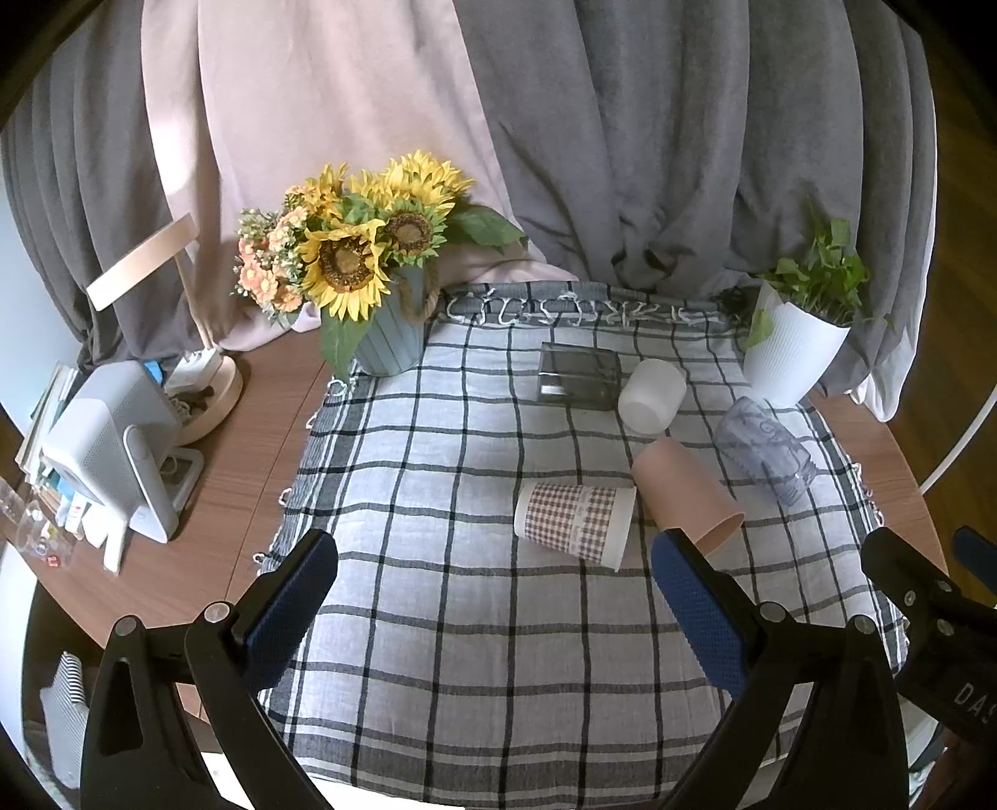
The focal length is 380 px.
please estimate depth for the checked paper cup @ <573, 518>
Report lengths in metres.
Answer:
0.289m
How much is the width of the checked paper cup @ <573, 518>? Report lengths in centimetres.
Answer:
5.7cm
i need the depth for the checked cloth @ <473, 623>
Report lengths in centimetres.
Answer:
28.6cm
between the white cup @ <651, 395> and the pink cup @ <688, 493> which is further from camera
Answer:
the white cup
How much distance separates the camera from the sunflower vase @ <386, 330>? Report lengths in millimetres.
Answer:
435mm
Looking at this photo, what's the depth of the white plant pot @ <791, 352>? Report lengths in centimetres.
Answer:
36.8cm
